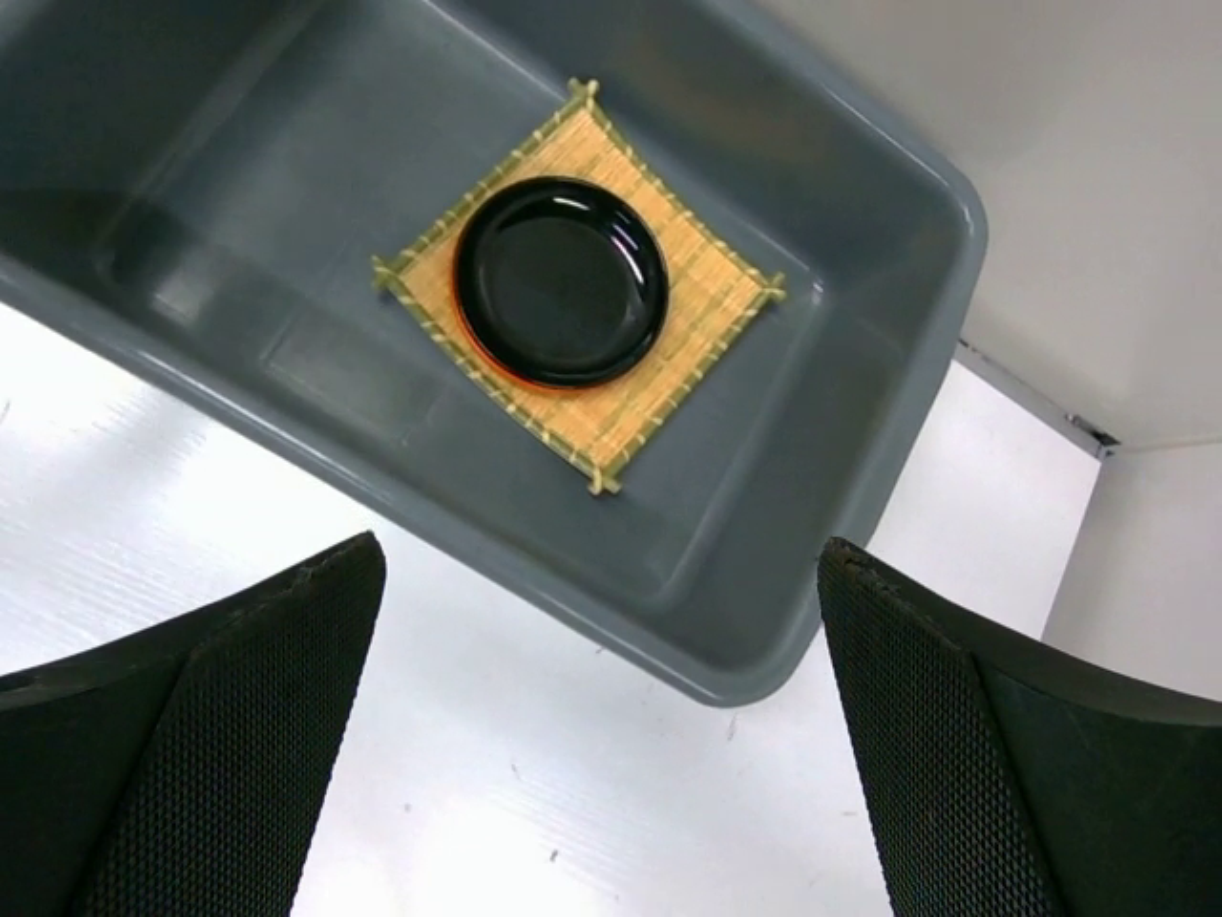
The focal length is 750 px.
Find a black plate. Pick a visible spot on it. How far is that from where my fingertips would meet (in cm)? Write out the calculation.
Where the fingertips would meet: at (598, 549), depth ~ 14.9 cm
Black plate: at (562, 287), depth ~ 52.8 cm
Forward = object depth - fingertip depth = 52.8 - 14.9 = 37.9 cm
Right of the fingertips ~ -4.0 cm
Down from the fingertips ~ -13.6 cm
Straight-line distance = sqrt(forward**2 + right**2 + down**2) = sqrt(37.9**2 + (-4.0)**2 + (-13.6)**2) = 40.5 cm
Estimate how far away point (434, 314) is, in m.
0.510
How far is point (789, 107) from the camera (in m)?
0.483
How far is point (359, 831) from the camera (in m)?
0.478
